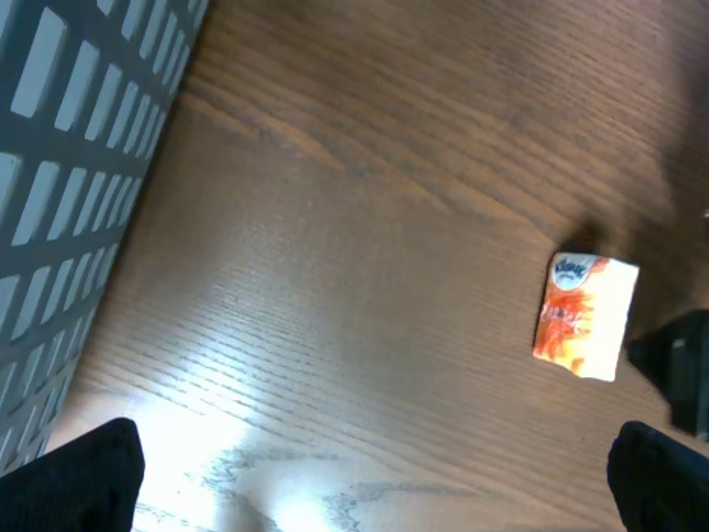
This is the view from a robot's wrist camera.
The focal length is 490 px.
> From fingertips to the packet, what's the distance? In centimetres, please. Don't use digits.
Twenty-six centimetres.
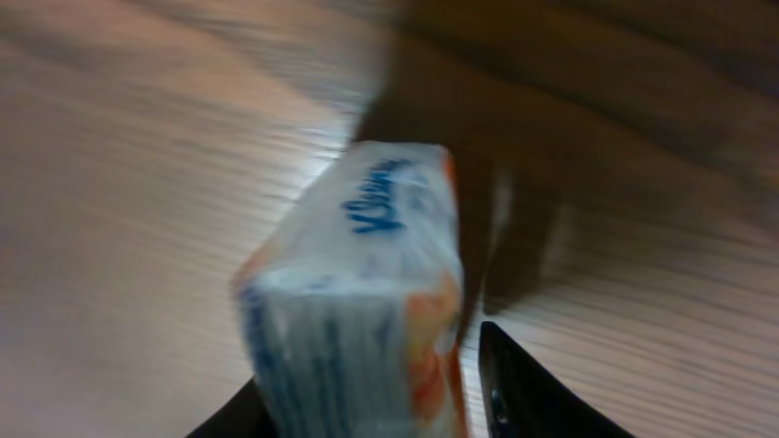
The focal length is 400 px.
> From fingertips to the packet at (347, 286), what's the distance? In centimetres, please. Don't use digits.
Four centimetres.
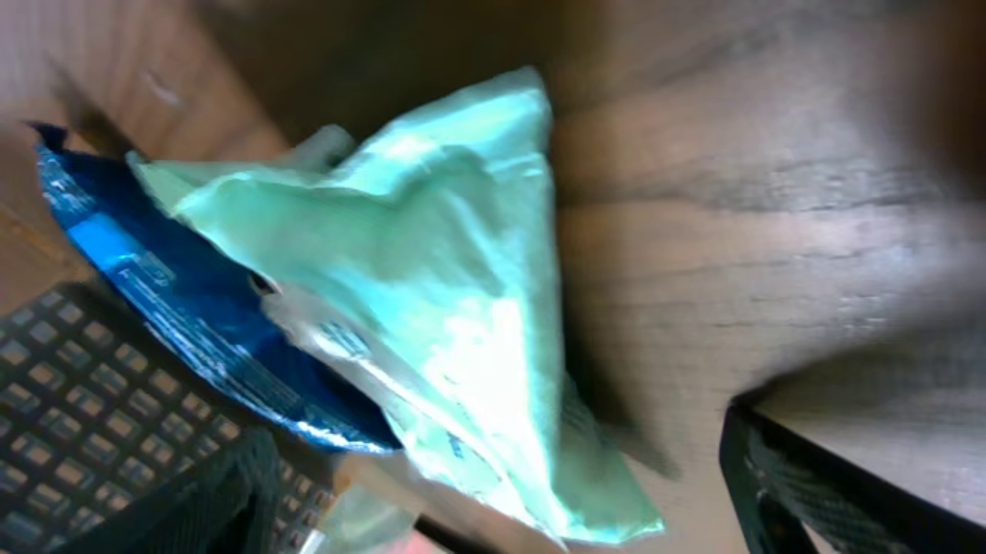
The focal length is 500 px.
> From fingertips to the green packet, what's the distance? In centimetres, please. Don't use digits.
Four centimetres.
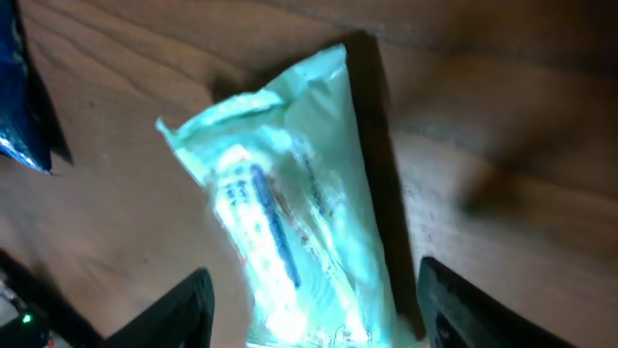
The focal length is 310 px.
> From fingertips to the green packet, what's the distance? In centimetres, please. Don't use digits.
Four centimetres.
